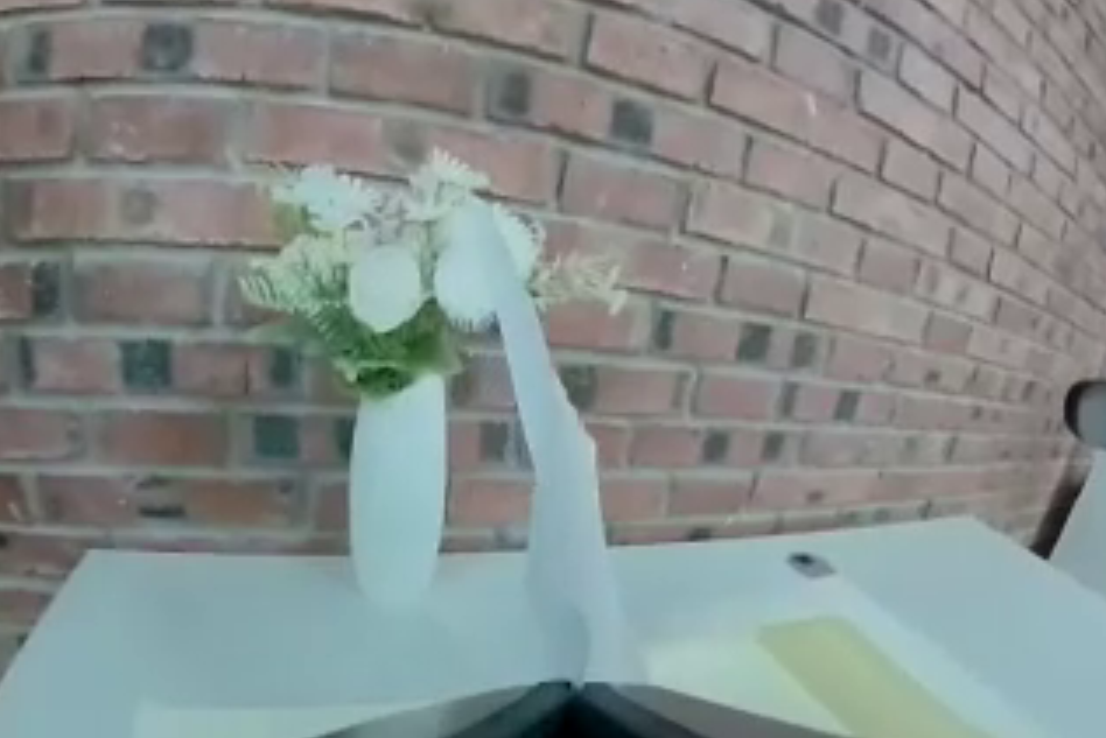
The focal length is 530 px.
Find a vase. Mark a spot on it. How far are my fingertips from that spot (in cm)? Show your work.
Where the fingertips would meet: at (594, 671), depth ≈ 11.0 cm
Vase: at (400, 491), depth ≈ 36.9 cm
Forward = object depth - fingertip depth = 36.9 - 11.0 = 25.9 cm
Right of the fingertips ≈ -12.1 cm
Down from the fingertips ≈ -0.8 cm
Total distance = sqrt(forward^2 + right^2 + down^2) = sqrt(25.9^2 + (-12.1)^2 + (-0.8)^2) = 28.6 cm
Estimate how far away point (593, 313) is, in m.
0.452
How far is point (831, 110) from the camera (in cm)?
45.4
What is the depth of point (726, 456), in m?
0.565
